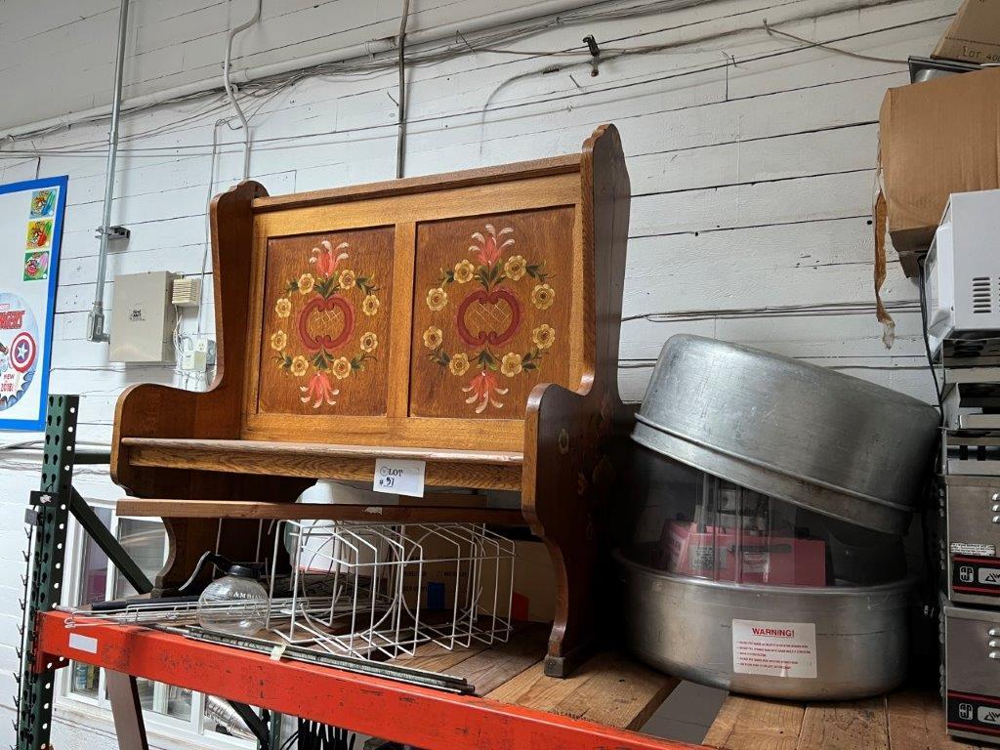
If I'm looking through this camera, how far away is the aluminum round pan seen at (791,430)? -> about 210 cm
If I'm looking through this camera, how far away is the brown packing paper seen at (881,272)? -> about 231 cm
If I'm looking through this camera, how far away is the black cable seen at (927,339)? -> about 250 cm
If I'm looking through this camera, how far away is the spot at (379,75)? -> about 353 cm
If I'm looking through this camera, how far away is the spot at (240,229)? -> about 289 cm
